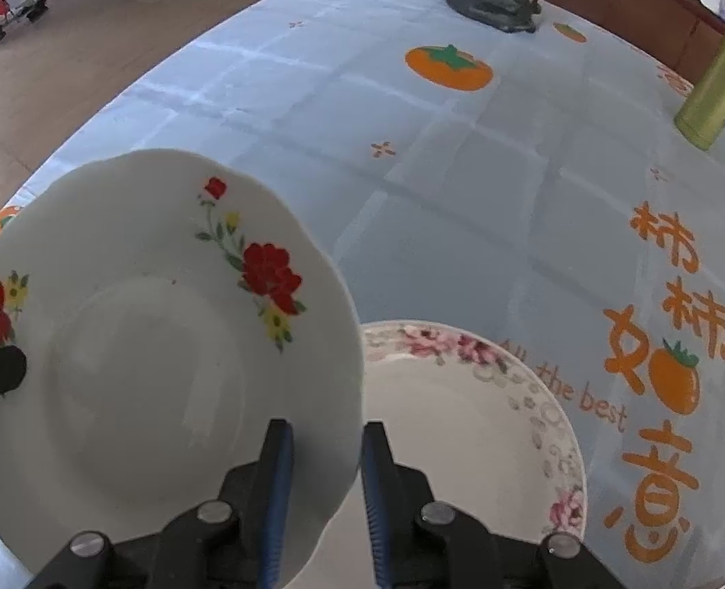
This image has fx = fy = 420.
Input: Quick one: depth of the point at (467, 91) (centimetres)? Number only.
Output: 35.1
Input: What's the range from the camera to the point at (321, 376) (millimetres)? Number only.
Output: 120
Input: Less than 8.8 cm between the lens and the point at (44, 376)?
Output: No
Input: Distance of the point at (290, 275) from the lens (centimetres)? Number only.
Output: 12.7
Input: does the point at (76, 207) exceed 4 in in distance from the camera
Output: Yes
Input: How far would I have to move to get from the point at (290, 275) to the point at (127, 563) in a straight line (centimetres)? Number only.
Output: 9.2
